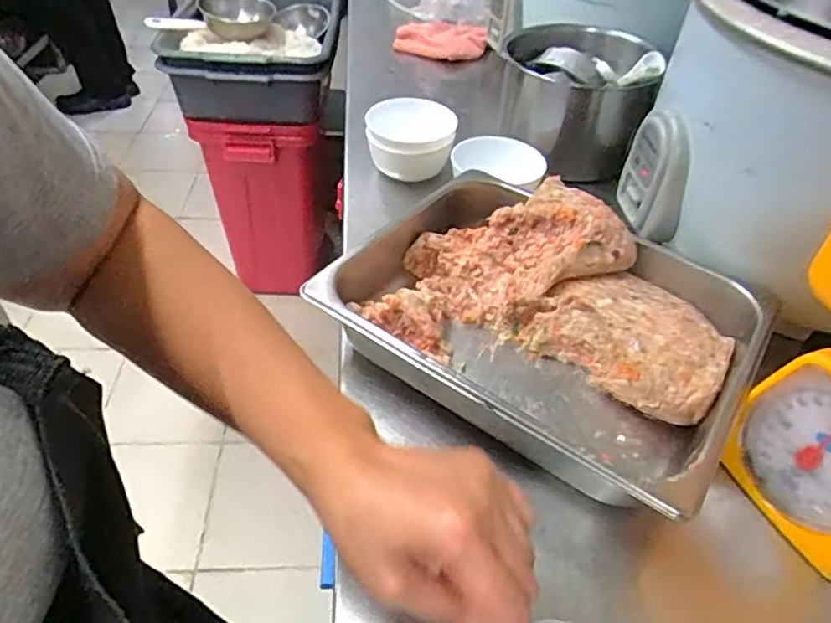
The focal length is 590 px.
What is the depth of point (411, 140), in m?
0.679
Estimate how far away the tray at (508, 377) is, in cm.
49.9
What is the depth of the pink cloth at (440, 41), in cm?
104.1
